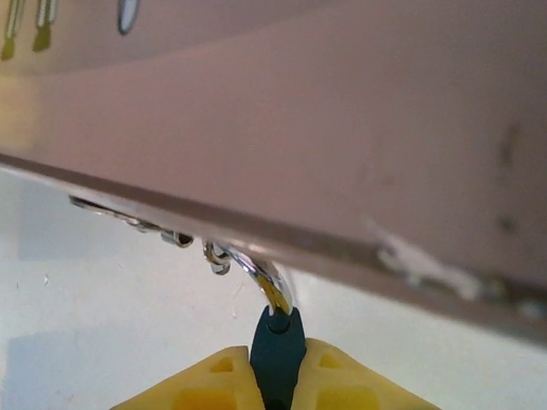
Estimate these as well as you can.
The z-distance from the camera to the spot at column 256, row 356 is 8 cm.
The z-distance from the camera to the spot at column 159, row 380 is 18 cm.
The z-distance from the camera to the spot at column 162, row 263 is 18 cm.
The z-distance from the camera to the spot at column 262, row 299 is 14 cm.
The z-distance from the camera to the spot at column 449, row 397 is 10 cm.
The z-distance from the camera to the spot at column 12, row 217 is 31 cm.
